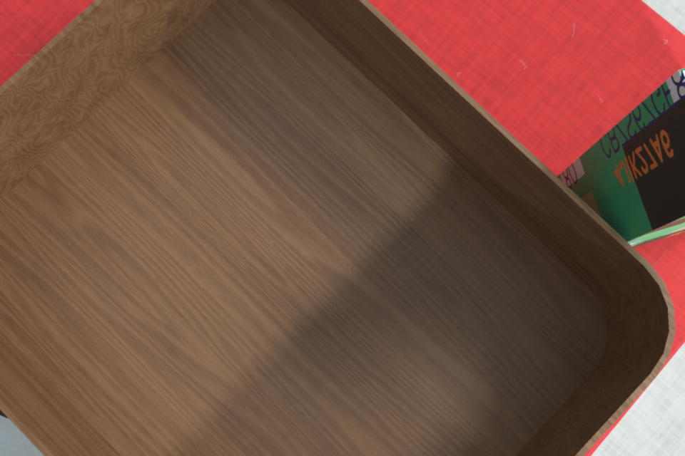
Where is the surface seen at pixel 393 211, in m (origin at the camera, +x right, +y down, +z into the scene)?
(0.024, -0.008, 0.426)

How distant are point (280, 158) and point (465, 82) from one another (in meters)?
0.097

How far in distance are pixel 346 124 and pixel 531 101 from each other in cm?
9.0

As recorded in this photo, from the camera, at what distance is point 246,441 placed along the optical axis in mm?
408

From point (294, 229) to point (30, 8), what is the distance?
6.69 inches

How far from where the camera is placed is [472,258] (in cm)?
42.2

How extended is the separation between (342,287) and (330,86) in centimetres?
9.7

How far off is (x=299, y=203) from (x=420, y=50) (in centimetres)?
10.4

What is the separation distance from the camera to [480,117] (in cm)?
35.6

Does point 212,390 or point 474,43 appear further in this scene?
point 474,43

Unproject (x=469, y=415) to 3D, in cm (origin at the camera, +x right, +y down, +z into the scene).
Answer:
(5.8, 8.5, 41.1)

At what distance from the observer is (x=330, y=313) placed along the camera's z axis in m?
0.418

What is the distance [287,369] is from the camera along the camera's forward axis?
414mm

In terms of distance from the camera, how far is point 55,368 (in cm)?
41.3

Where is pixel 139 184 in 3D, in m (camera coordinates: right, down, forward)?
(-0.095, -0.020, 0.426)

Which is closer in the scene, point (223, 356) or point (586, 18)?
point (223, 356)

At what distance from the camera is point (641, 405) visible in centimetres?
103.7

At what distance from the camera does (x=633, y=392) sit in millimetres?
336

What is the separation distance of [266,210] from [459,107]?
10.9 centimetres

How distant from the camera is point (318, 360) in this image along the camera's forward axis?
0.414m
